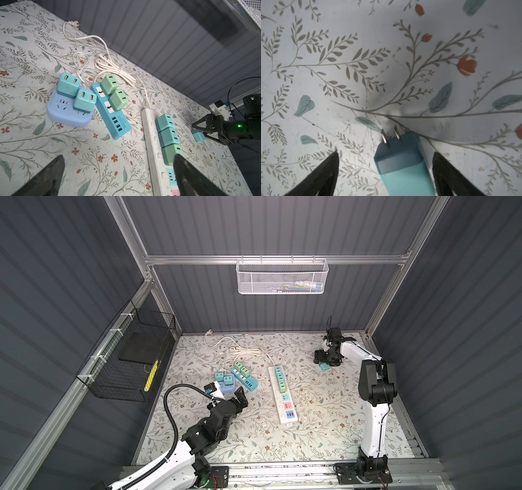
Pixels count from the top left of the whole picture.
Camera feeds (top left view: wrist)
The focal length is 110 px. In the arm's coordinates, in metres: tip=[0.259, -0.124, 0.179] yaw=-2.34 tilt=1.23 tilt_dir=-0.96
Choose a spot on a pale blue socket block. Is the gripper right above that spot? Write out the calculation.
Pale blue socket block: pixel (67, 110)
Going straight down, the gripper lands at: (74, 182)
Gap right in the image ≈ -0.053 m
Gap up in the image ≈ 0.116 m
Image right, in the arm's axes = (cos(yaw), sin(yaw)) = (cos(-2.34), sin(-2.34)) = (-0.696, -0.718)
Image up, in the arm's axes = (-sin(yaw), cos(yaw)) = (0.718, -0.696)
Move = gap right × image right + gap up × image up = -0.053 × (-0.696, -0.718) + 0.116 × (0.718, -0.696) = (0.120, -0.043) m
Goal = tip + move = (0.259, -0.124) + (0.120, -0.043) = (0.379, -0.167) m
Distance to move = √(0.120² + (-0.043)²) = 0.127 m
Lined up (within 0.02 m)? 0.127 ≥ 0.02, so no
